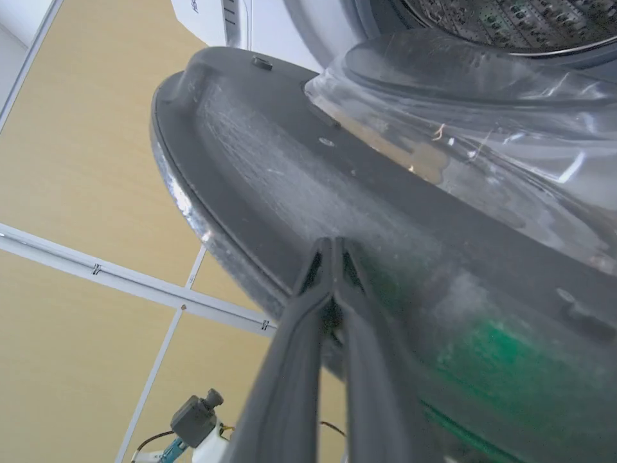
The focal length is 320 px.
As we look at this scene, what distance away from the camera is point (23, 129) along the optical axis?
0.830 metres

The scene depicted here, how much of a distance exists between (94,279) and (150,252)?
6.52 inches

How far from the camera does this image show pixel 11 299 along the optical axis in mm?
865

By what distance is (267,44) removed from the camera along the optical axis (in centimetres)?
44.0

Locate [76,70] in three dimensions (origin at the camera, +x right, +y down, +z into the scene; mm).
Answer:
(-607, -422, 837)

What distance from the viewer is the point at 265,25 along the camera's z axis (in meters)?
0.407

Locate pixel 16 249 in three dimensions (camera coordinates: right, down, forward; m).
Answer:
(-0.780, 0.047, 0.865)

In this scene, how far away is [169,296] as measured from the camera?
3.034 feet

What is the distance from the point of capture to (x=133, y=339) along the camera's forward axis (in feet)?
2.996

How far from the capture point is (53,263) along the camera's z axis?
88.2cm

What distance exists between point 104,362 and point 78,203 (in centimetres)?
44.5

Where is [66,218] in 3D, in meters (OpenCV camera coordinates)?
(-0.648, -0.036, 0.871)

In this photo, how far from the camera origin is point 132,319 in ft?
2.988

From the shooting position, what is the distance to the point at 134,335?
2.997 feet

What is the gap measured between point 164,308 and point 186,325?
0.079 m
